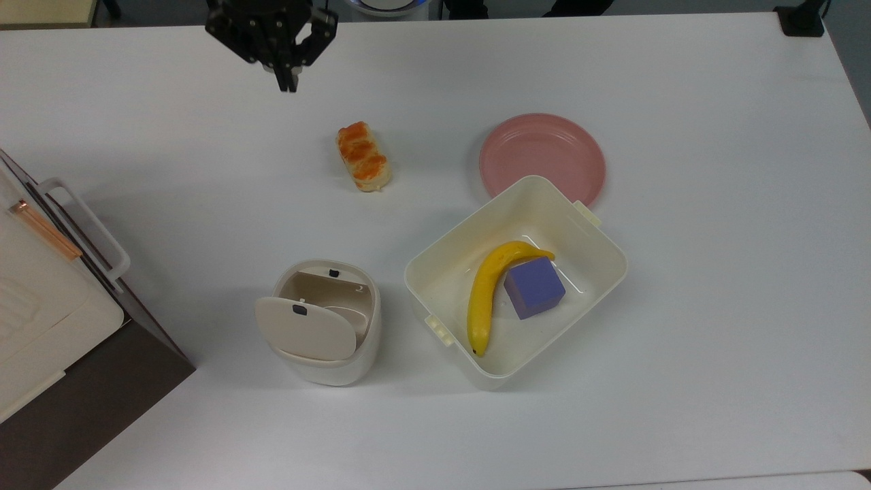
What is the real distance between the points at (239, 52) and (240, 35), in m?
0.02
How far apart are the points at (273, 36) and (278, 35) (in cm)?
1.4
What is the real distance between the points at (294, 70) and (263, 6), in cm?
11.4
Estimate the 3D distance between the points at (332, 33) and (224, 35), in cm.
10.8
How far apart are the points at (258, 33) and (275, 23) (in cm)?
2.6
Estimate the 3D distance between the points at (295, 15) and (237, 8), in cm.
5.6
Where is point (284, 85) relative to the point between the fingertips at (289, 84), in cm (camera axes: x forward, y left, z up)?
-1.2, 0.3, -0.5
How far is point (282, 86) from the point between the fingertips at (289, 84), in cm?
1.4
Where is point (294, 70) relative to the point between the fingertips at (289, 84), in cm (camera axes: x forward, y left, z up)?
-2.9, -1.3, 0.7
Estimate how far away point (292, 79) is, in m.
0.65
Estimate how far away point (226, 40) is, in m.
0.60
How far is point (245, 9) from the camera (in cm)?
53.2
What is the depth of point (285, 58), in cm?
61.7
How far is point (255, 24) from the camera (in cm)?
57.0
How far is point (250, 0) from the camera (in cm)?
52.2
